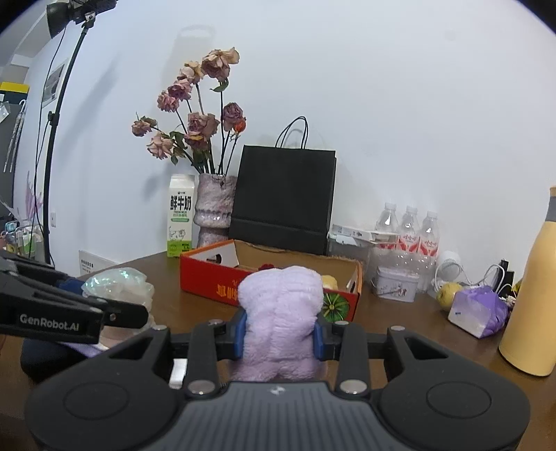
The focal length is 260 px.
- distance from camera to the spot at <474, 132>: 0.538 m.
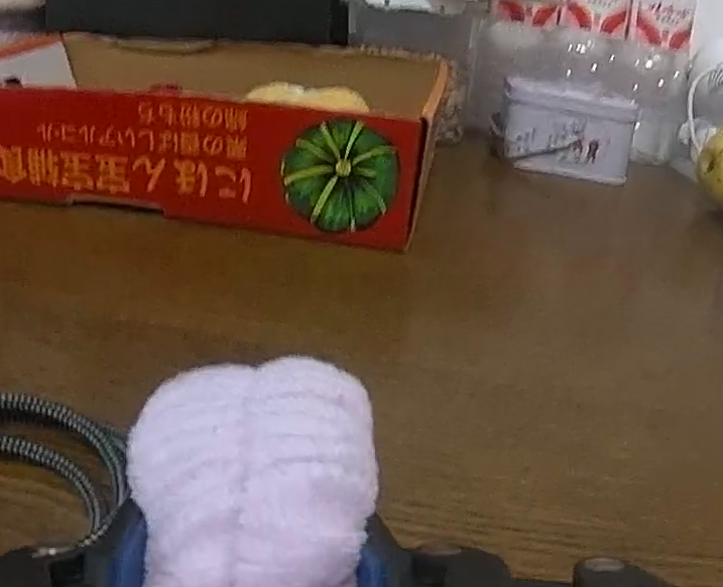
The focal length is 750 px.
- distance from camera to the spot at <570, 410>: 0.270 m.
